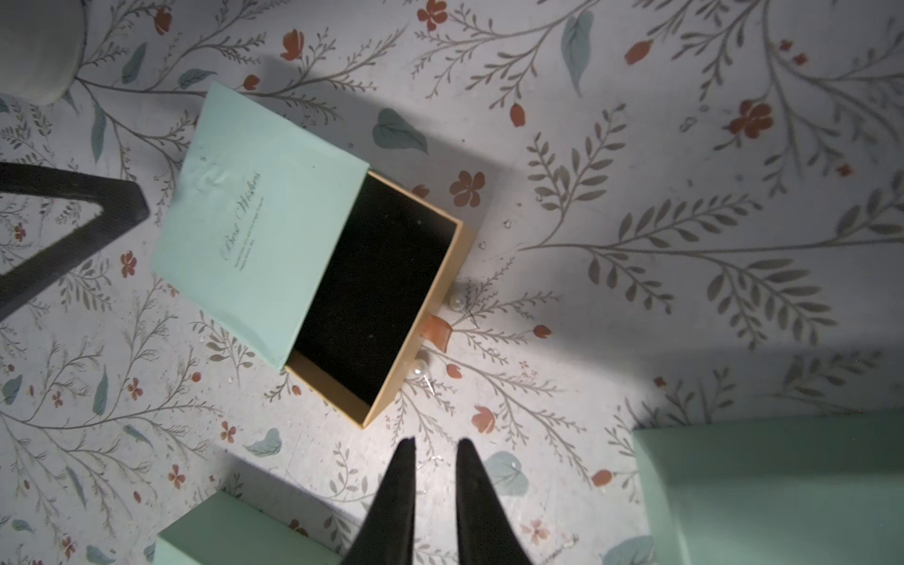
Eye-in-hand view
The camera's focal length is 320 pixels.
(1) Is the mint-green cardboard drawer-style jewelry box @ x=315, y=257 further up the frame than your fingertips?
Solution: yes
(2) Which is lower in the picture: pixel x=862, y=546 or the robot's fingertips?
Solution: pixel x=862, y=546
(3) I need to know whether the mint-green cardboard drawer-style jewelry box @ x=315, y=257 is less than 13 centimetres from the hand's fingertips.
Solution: yes
